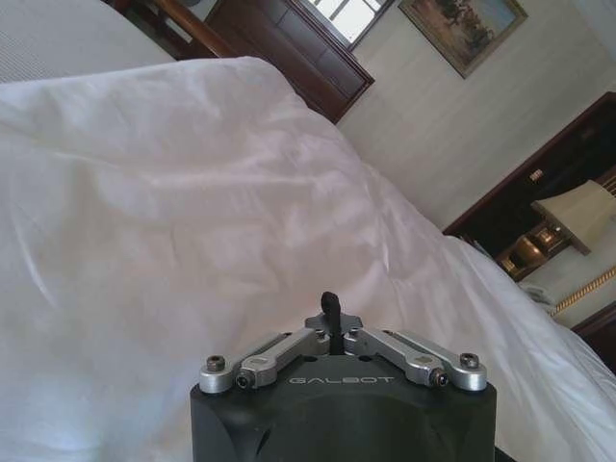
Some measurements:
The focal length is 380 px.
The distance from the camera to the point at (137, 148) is 0.34 m.
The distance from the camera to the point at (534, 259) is 2.36 m.
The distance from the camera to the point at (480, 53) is 3.03 m.
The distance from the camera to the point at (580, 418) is 0.89 m.
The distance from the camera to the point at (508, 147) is 3.37 m.
